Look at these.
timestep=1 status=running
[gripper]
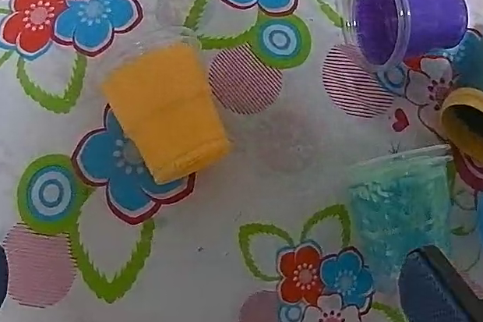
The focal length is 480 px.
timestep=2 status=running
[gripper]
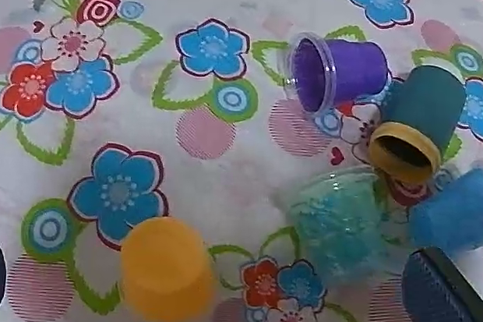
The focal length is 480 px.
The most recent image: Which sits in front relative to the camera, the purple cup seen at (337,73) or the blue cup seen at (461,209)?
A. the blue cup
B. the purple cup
A
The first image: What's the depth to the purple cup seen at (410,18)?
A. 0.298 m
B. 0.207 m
A
